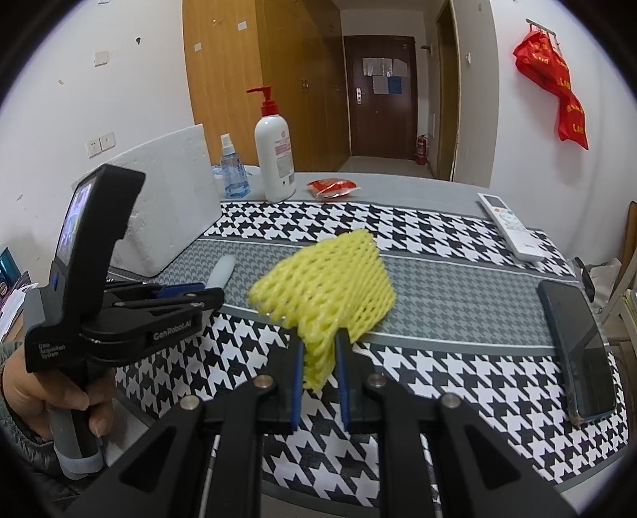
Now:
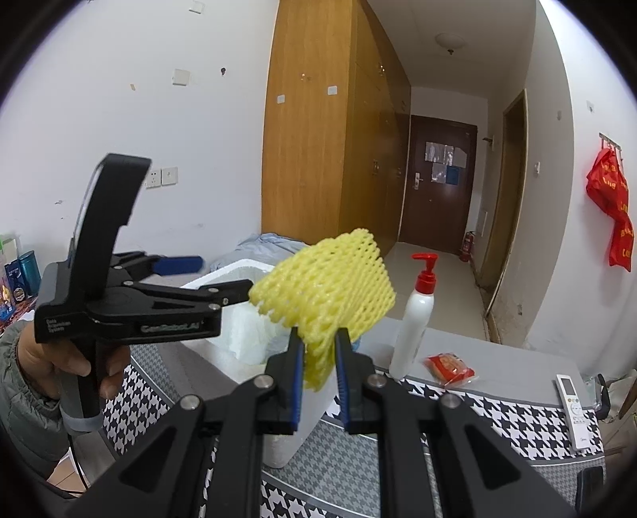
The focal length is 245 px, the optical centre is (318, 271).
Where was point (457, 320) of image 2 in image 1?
hidden
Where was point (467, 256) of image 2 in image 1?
[424, 159]
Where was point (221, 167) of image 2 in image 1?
[153, 119]
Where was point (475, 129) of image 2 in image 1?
[412, 40]
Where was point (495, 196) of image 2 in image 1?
[439, 97]
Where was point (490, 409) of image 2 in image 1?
[379, 213]
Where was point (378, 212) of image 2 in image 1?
[317, 126]
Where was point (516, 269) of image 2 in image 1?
[465, 155]
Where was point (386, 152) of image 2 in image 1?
[316, 70]
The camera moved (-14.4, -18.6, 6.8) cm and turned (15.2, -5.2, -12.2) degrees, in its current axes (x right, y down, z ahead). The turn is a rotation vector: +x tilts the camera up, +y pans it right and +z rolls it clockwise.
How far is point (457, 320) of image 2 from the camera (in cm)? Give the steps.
Same point in image 1: hidden, so can't triangulate
Depth ≈ 177.3 cm
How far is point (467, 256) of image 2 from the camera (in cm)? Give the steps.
Same point in image 1: (424, 159)
Lens distortion: too large to triangulate
Depth ≈ 305.2 cm
